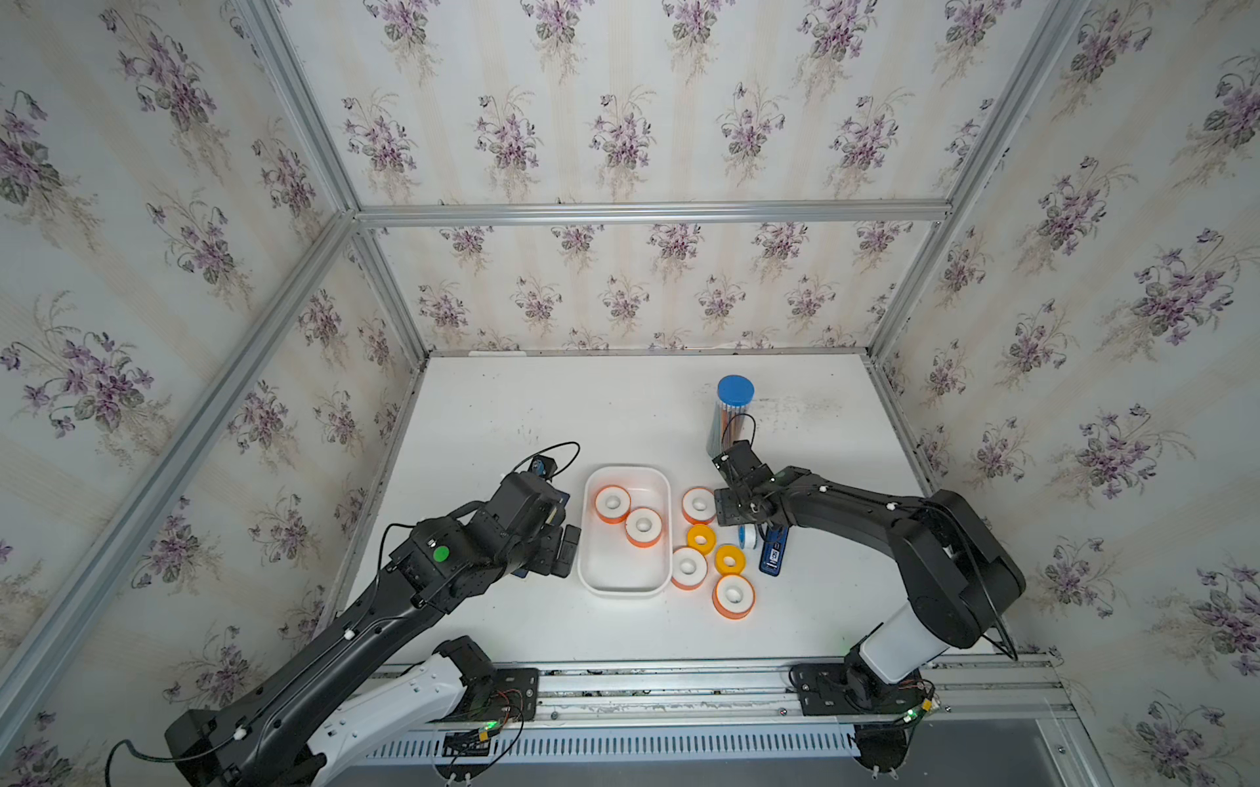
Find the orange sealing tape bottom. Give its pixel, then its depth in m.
(734, 596), 0.845 m
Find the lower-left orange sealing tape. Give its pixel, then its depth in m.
(690, 568), 0.869 m
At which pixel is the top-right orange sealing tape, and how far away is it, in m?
(643, 526), 0.926 m
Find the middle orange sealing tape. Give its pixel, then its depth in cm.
(613, 503), 95.0 cm
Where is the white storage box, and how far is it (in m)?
(625, 529), 0.901 m
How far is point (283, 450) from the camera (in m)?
0.797
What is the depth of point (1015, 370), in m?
0.870
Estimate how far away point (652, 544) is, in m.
0.902
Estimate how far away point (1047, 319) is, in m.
0.808
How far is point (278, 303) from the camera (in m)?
0.755
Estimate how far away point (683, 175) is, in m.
0.944
